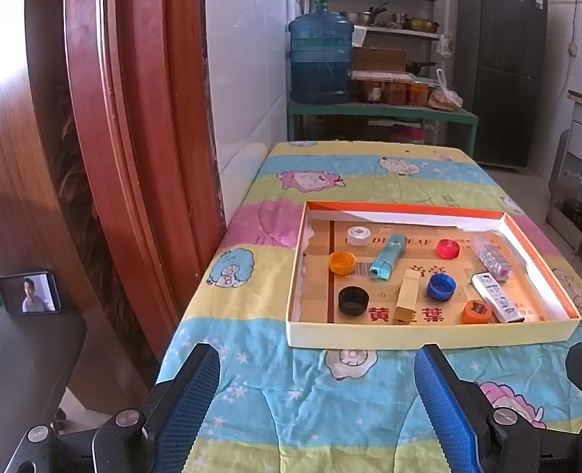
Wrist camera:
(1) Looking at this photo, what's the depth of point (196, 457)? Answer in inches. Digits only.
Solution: 8
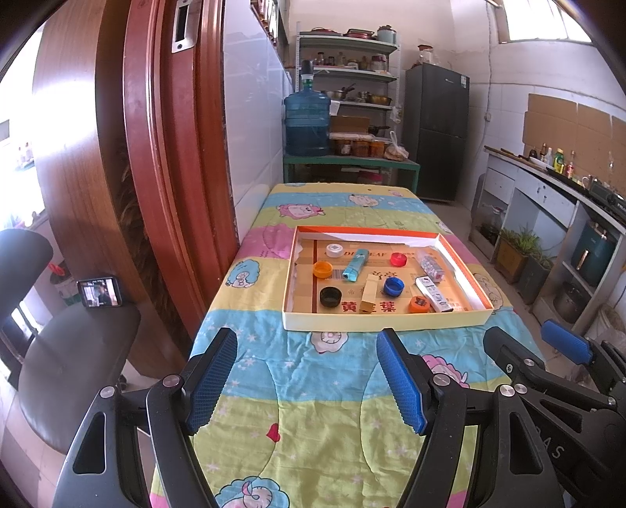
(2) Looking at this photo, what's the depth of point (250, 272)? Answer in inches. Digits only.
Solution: 15
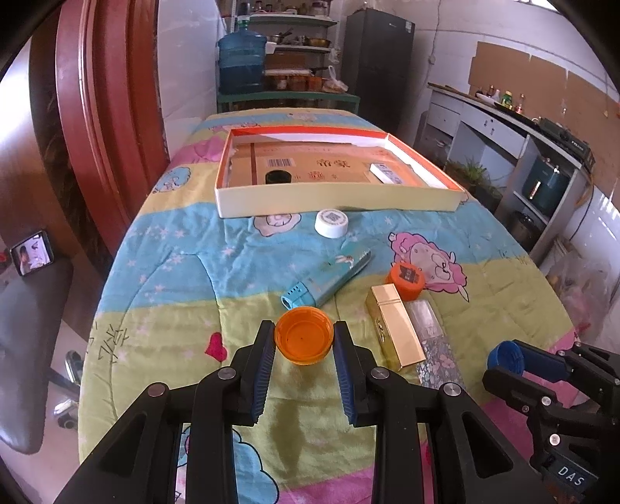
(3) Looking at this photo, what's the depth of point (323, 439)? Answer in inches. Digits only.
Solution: 4
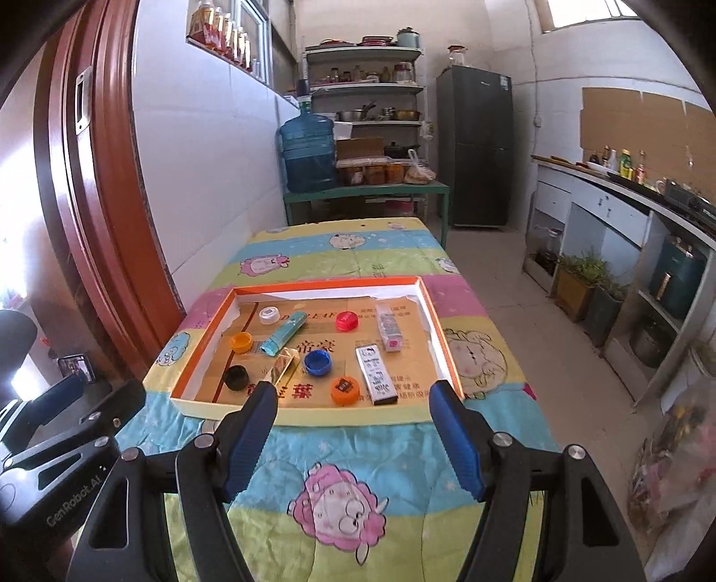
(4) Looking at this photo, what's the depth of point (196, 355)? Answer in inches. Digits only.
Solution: 12
